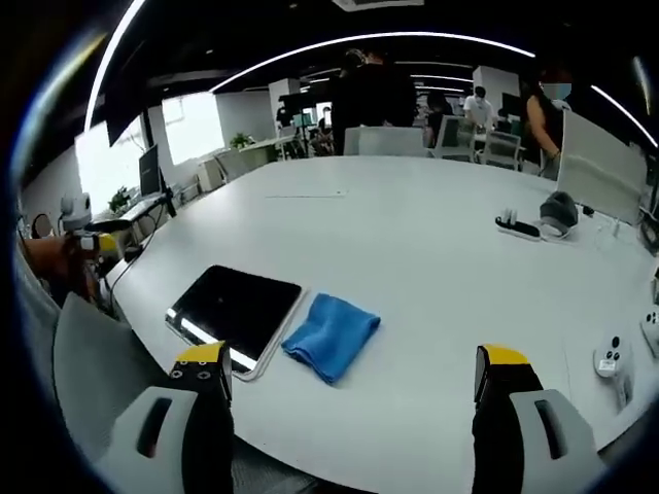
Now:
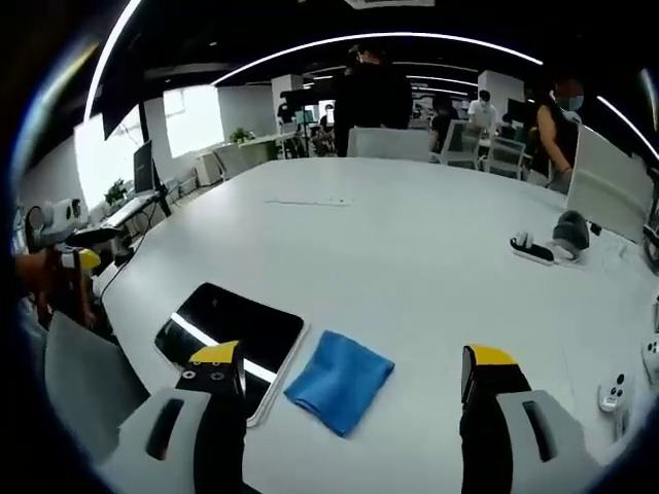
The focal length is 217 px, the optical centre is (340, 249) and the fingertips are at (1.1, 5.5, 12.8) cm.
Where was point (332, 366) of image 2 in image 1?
[323, 322]
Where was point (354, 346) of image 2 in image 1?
[344, 305]
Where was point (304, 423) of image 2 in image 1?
[297, 373]
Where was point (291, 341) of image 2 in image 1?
[289, 304]
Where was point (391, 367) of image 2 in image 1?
[377, 321]
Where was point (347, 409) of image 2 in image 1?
[336, 360]
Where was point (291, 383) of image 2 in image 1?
[289, 337]
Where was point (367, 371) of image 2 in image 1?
[353, 325]
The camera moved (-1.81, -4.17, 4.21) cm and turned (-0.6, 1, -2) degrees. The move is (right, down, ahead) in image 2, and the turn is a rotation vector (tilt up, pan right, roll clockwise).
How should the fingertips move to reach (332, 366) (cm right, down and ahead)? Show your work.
Match in image 1: (323, 322)
Lens distortion: too large to triangulate
Estimated depth ≈ 20.7 cm
Right of the camera ≈ -0.8 cm
Down from the camera ≈ 12.4 cm
From the fingertips = (right, down, depth) - fingertips = (-0.8, 12.4, 20.7) - (1.1, 5.5, 12.8) = (-1.9, 6.9, 7.9) cm
If I closed now, would that point be between the fingertips? no
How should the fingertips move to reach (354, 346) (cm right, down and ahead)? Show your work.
Match in image 1: (344, 305)
Lens distortion: too large to triangulate
Estimated depth ≈ 22.6 cm
Right of the camera ≈ 1.6 cm
Down from the camera ≈ 10.8 cm
From the fingertips = (right, down, depth) - fingertips = (1.6, 10.8, 22.6) - (1.1, 5.5, 12.8) = (0.5, 5.3, 9.8) cm
If I closed now, would that point be between the fingertips? no
